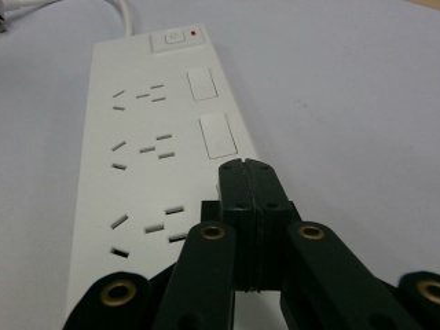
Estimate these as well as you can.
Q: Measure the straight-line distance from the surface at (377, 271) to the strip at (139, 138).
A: ~12.5 centimetres.
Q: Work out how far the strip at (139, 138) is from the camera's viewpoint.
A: ~15.2 centimetres.
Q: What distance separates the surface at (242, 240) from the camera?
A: ~7.8 centimetres.
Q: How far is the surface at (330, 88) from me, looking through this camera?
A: ~20.2 centimetres.
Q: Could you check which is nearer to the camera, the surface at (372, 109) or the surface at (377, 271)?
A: The surface at (377, 271).
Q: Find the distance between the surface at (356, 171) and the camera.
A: ~15.8 centimetres.
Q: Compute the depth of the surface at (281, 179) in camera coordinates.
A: ~15.8 centimetres.
